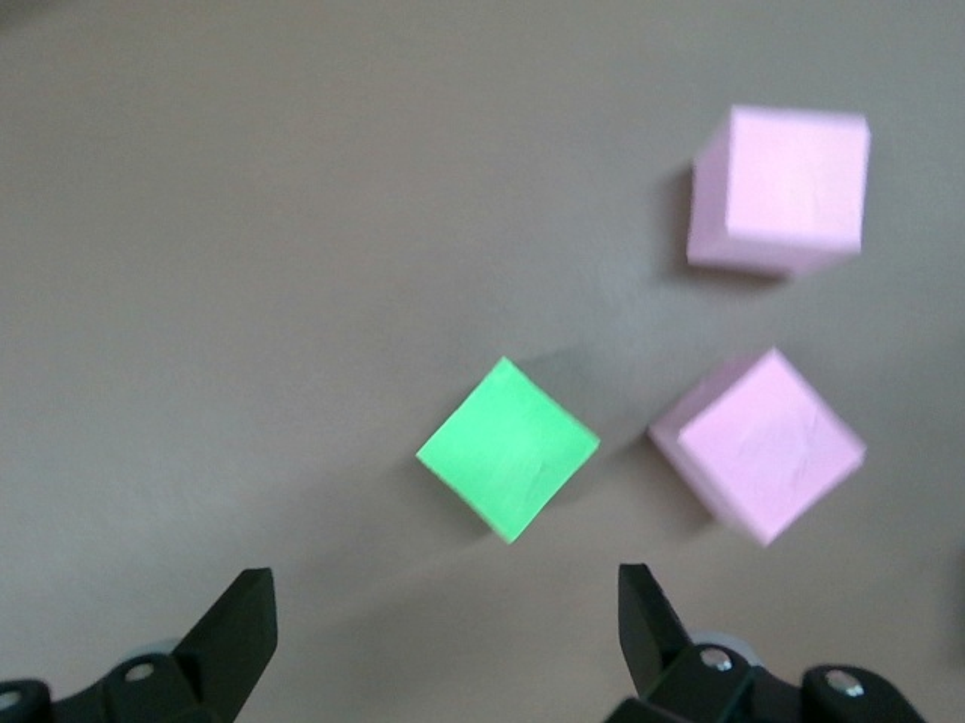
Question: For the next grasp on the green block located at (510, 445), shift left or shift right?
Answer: Hmm, right.

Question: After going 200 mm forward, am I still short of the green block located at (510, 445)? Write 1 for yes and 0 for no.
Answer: 0

